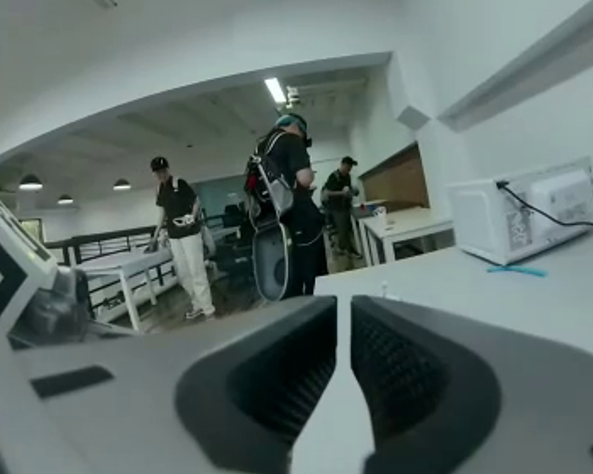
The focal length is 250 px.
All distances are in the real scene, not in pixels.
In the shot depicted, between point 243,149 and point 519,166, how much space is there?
464.8cm

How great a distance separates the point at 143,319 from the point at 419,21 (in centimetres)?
389.0

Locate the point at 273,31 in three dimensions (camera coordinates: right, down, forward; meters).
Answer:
(-0.252, -1.645, 1.661)

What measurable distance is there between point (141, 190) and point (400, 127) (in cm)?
509.0

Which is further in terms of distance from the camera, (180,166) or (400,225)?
(180,166)

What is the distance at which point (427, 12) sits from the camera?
1.152m

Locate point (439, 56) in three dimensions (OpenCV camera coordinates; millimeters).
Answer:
(928, -1157, 1222)

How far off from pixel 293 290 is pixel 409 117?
5.126ft

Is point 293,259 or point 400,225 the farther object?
point 400,225

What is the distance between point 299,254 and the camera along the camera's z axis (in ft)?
4.920

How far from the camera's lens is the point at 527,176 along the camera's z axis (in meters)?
0.508

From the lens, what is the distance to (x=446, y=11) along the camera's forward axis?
960 mm

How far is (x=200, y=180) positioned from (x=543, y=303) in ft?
17.670

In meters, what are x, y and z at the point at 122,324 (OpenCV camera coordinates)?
(-1.968, 1.059, 2.768)

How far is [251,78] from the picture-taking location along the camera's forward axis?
1.858 metres

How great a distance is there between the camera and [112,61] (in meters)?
1.870

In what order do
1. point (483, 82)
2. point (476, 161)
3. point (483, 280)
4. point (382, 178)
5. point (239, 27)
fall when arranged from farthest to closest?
point (382, 178) → point (239, 27) → point (476, 161) → point (483, 82) → point (483, 280)

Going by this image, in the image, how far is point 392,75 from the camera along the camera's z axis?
1.727 m

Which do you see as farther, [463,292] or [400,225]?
[400,225]

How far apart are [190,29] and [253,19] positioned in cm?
58.7

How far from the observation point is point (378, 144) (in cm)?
359.6

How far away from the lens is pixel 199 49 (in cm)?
175.5

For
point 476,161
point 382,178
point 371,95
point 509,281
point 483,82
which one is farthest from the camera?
point 382,178
